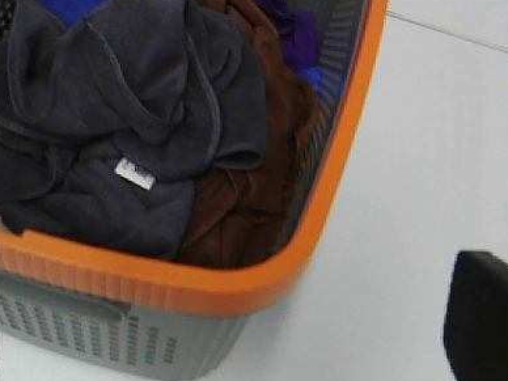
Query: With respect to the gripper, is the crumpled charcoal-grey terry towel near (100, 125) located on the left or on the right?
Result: Left.
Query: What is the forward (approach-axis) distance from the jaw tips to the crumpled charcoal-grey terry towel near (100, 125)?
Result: 29.1 centimetres.
